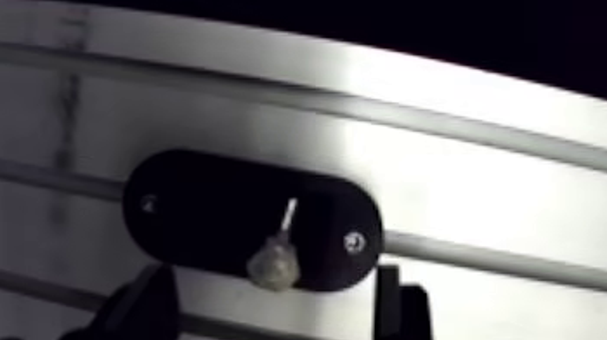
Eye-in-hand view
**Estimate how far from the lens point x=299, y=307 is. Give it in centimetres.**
Estimated at 26.7 centimetres.

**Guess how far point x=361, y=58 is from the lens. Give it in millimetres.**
The camera is 254 millimetres from point x=361, y=58.

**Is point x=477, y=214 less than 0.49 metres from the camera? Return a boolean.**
true

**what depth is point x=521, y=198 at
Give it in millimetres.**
Around 255 millimetres.

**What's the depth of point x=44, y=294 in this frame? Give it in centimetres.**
It's roughly 28.1 centimetres from the lens.

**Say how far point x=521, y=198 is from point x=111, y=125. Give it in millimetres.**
Roughly 168 millimetres.

